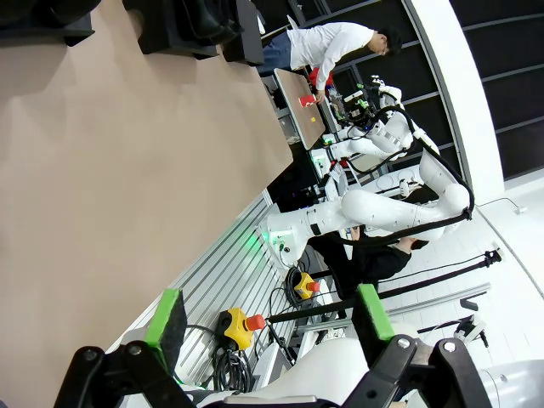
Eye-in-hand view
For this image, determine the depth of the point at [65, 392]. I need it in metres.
0.067 m.

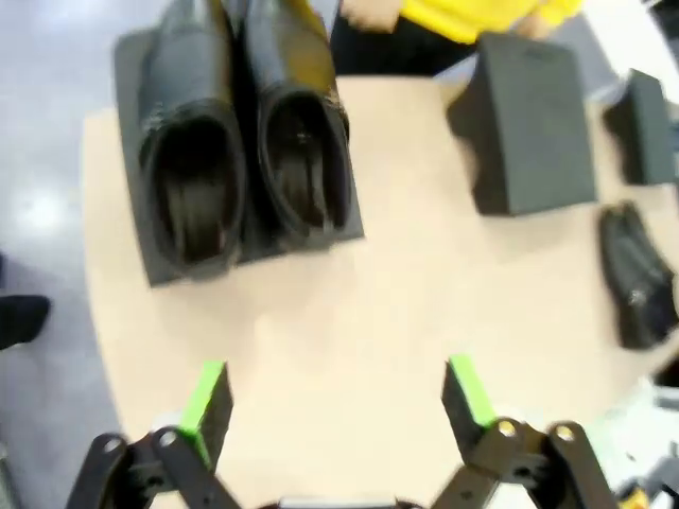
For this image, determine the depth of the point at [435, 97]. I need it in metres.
0.509 m.

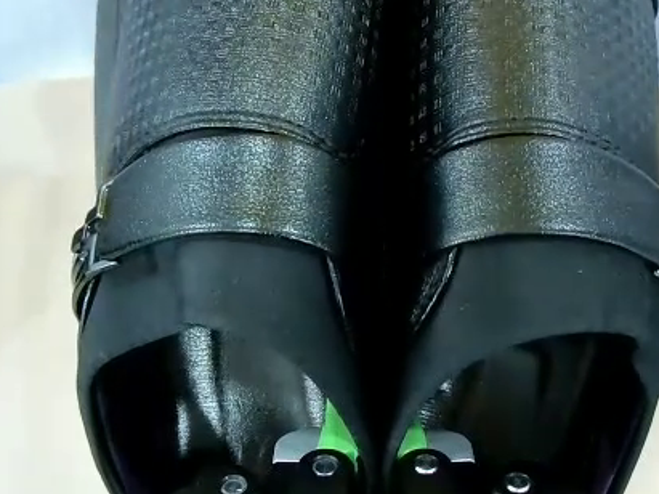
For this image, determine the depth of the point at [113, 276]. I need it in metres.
0.112 m.

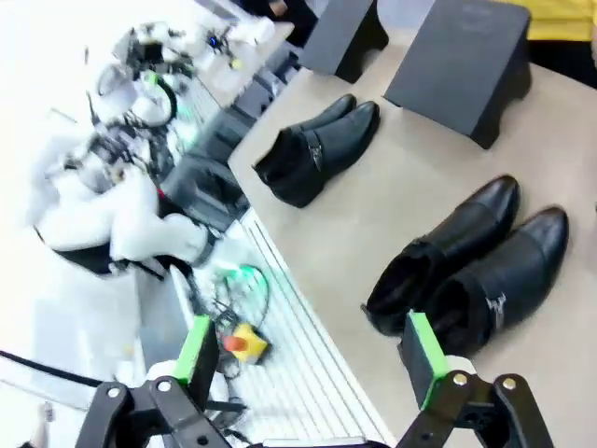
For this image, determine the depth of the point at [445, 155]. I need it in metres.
0.517 m.

